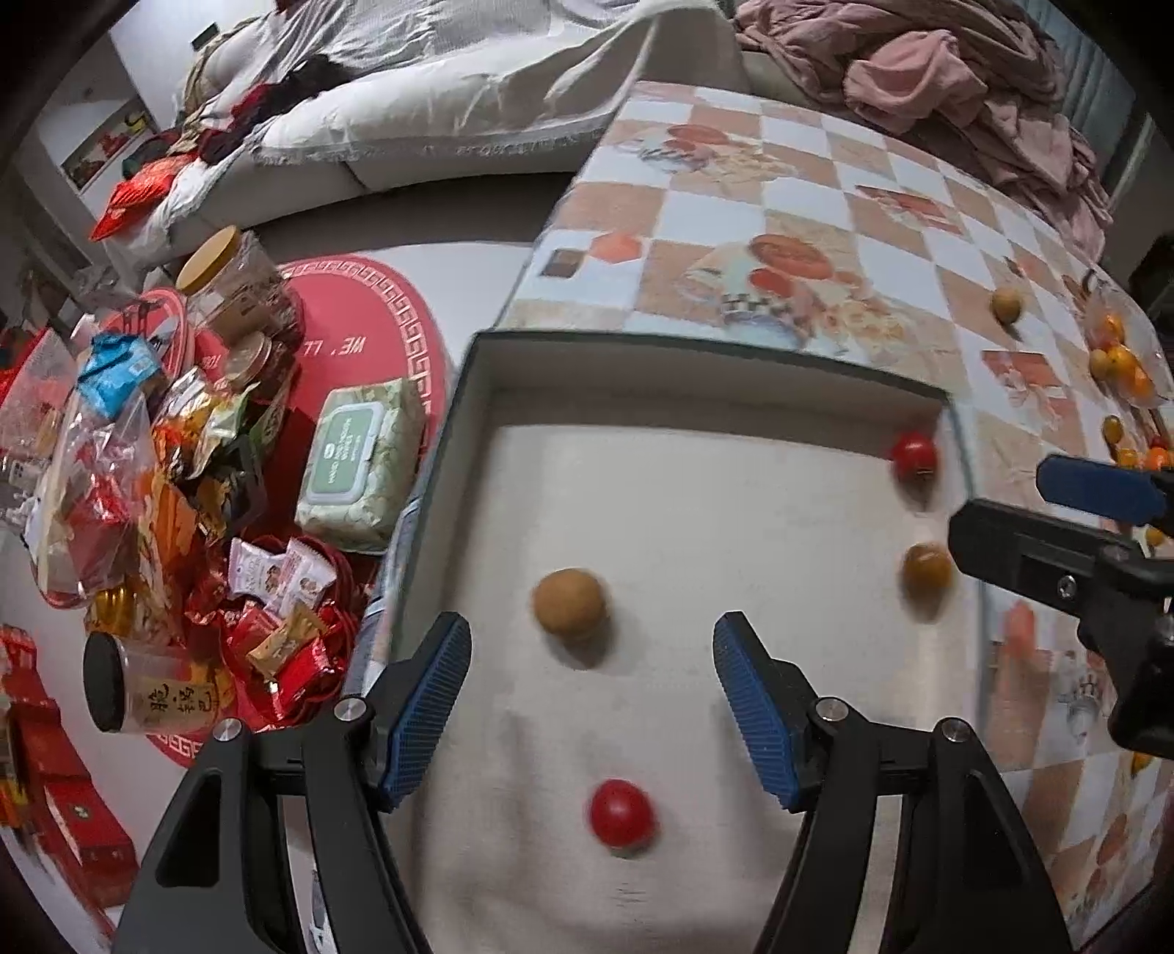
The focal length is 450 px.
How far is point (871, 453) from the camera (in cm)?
17.5
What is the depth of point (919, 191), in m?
0.25
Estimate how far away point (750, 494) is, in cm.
17.2
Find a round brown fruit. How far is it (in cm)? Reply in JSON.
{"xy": [571, 604], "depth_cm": 14.1}
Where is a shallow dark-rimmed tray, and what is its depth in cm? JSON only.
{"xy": [683, 351], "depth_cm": 16.5}
